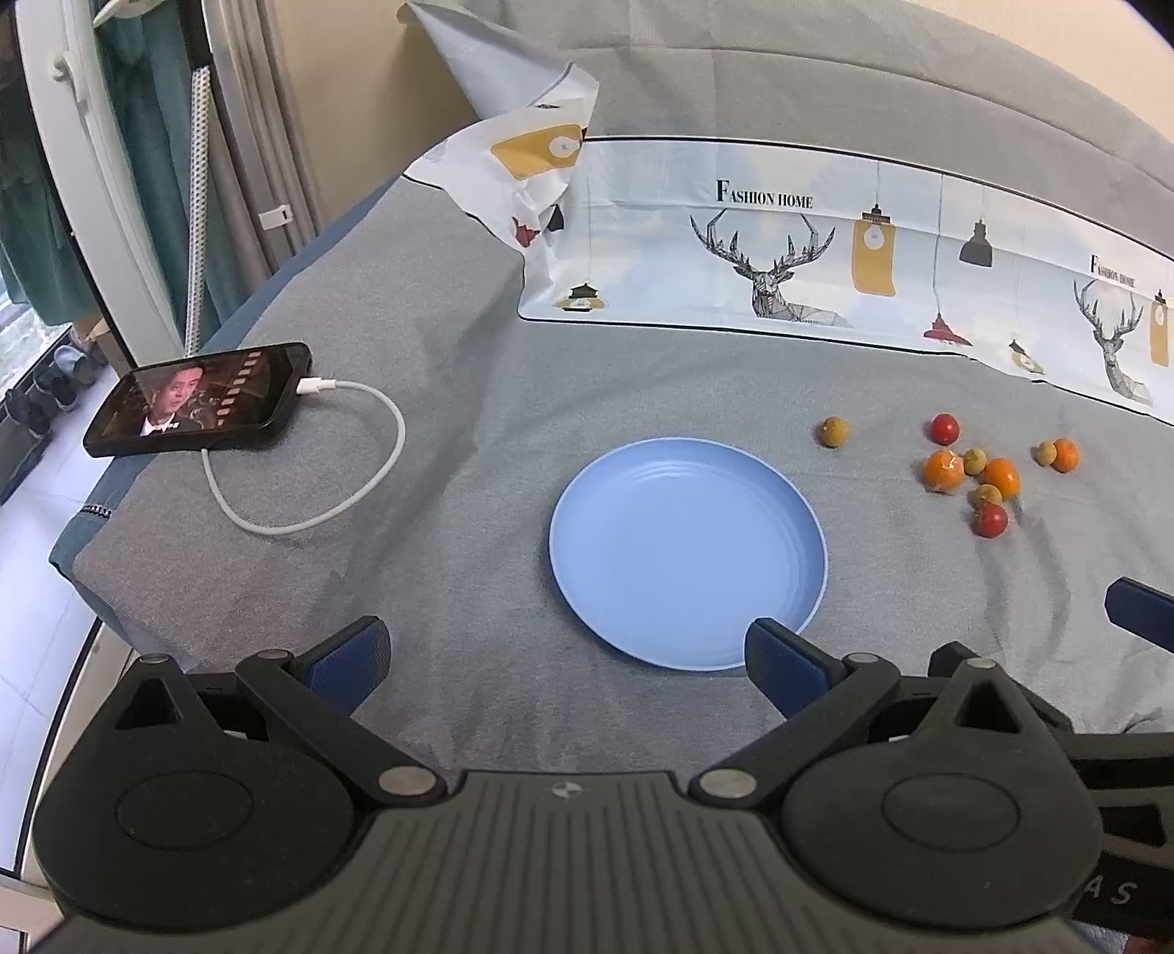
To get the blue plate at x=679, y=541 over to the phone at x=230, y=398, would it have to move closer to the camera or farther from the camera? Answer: closer
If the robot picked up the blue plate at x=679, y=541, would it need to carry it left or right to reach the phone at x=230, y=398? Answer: left
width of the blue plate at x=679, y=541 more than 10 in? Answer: no
